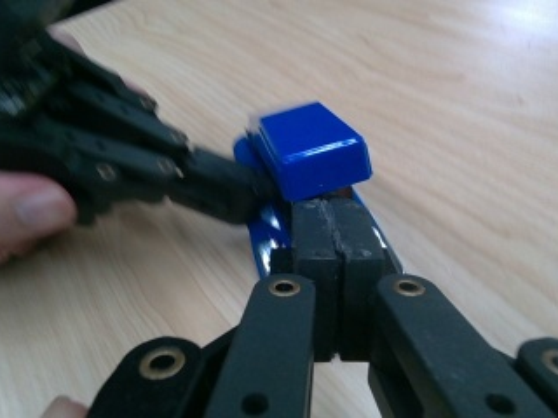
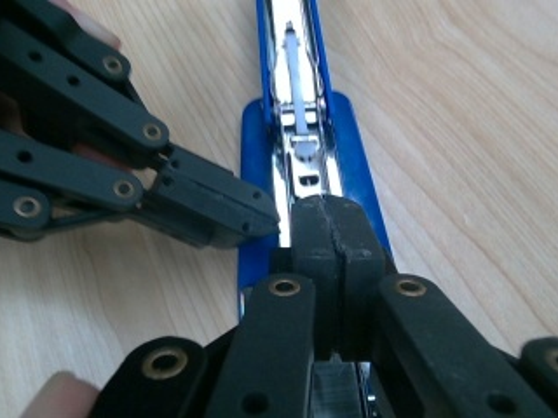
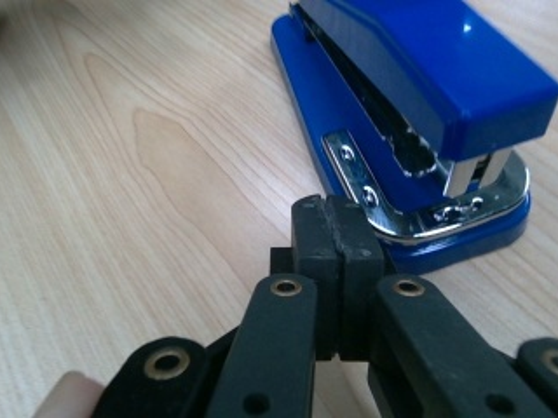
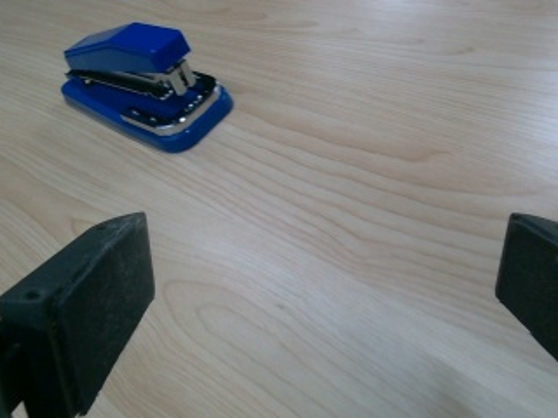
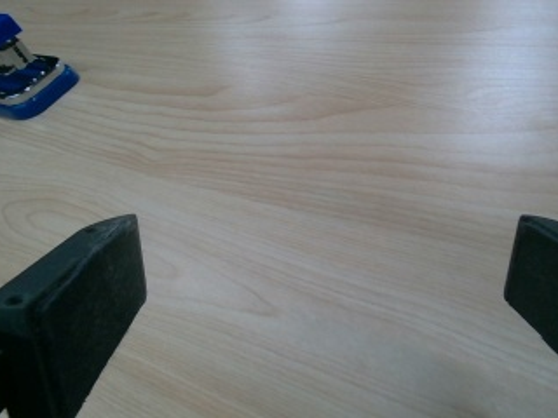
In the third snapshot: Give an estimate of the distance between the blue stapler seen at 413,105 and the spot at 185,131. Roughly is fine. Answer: 11 cm
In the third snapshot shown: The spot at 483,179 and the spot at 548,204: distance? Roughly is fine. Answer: 5 cm
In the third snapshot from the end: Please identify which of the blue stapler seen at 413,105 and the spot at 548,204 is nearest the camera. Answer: the blue stapler seen at 413,105
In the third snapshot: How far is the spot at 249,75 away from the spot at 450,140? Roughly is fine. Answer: 12 cm
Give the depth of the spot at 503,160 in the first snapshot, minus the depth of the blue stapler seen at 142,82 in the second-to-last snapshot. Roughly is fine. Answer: -4 cm
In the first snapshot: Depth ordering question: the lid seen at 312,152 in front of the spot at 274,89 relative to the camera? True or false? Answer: true
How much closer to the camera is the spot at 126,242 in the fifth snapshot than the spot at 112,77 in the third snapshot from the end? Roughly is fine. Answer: 10 cm
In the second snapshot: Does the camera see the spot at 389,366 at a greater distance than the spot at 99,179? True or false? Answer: false
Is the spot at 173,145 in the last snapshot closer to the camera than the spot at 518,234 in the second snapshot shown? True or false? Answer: false
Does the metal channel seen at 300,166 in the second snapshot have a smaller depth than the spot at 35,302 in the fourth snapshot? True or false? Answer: false
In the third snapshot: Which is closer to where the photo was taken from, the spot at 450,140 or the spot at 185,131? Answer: the spot at 450,140
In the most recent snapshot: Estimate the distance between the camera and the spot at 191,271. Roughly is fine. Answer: 17 cm
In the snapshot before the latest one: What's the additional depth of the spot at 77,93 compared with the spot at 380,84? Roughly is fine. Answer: 4 cm
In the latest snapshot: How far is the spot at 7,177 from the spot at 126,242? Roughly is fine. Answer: 21 cm
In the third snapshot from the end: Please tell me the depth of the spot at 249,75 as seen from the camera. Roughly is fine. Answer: 17 cm
